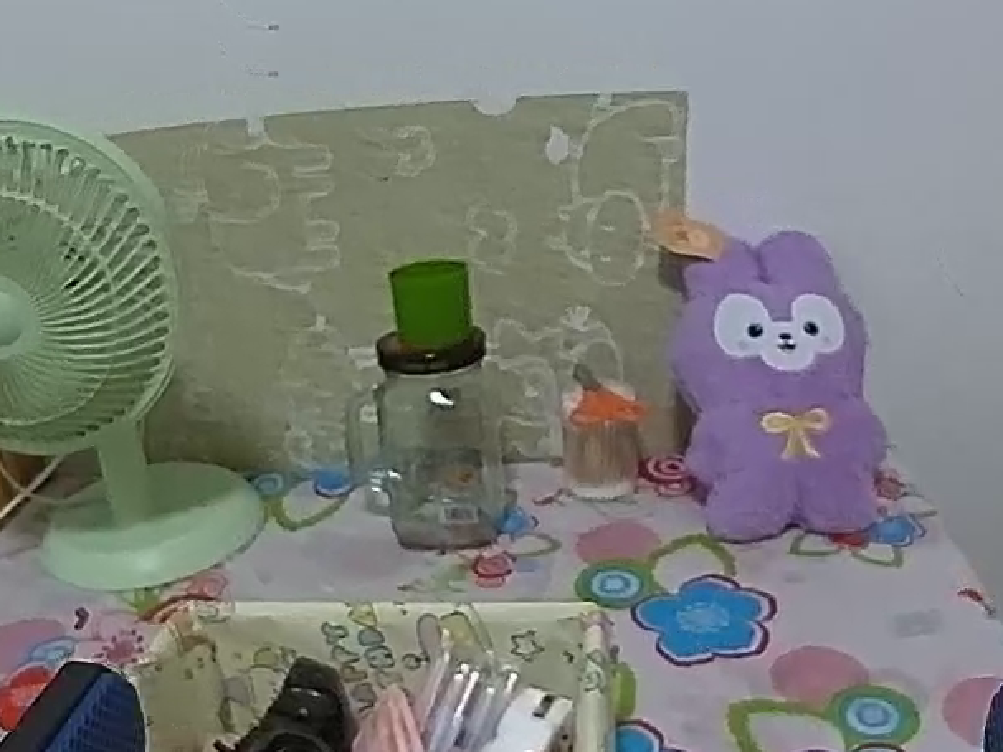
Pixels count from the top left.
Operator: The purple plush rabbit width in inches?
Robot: Roughly 4.7 inches.
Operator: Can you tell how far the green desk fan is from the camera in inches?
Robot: Roughly 20.4 inches.
